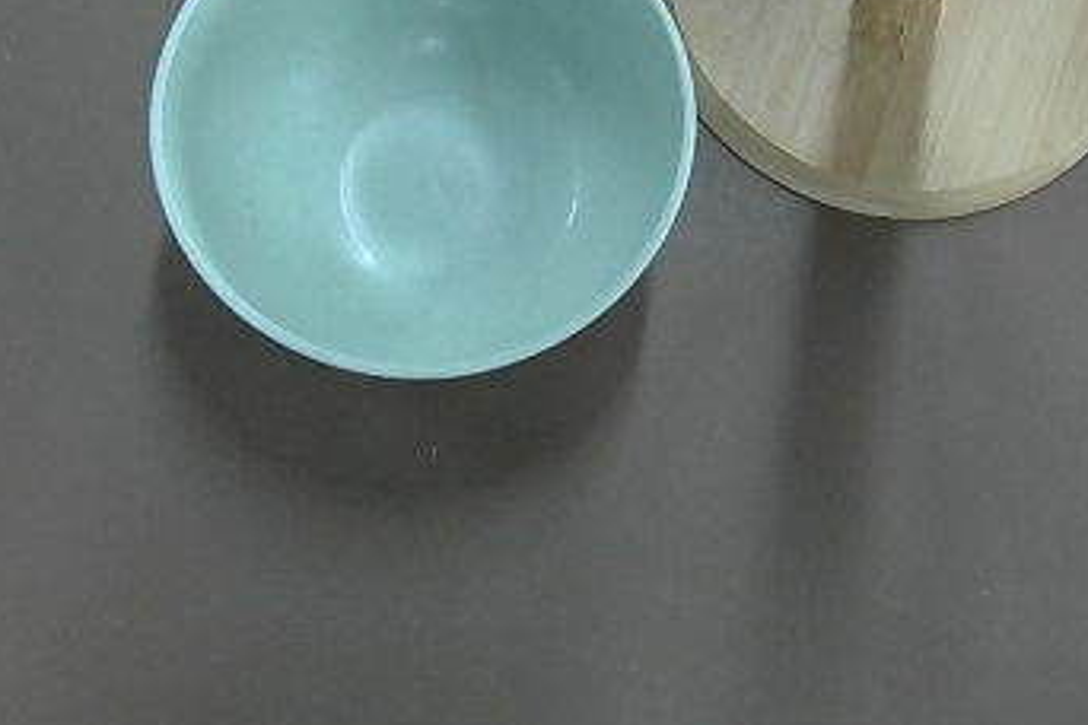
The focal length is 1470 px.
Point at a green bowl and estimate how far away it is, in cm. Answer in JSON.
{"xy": [424, 106], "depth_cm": 41.4}
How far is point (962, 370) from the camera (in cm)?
40.9
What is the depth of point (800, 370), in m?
0.41
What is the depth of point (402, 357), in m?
0.36
